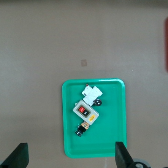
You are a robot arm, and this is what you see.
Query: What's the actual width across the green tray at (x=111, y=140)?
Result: 0.264 m.
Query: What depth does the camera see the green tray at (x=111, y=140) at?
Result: 0.644 m.
